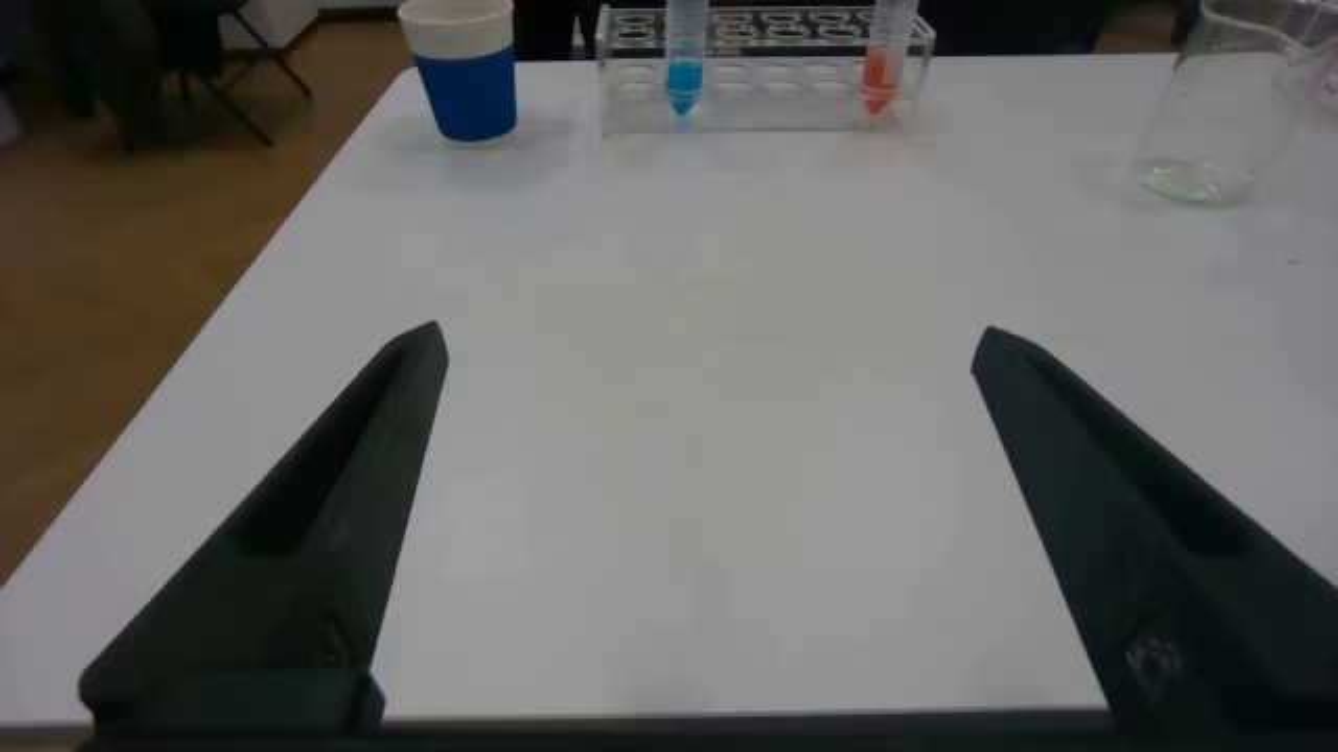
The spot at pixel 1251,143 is 4.6cm above the tabletop.
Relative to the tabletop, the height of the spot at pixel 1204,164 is 3.0cm.
